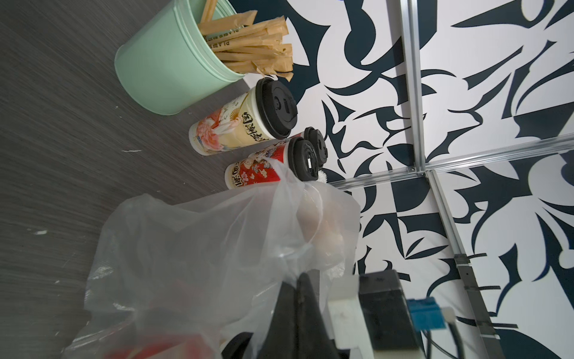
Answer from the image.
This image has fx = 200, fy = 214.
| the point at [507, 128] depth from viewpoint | 0.64 m |
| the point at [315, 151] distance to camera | 0.40 m |
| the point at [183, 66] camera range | 0.24 m |
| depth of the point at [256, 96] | 0.27 m |
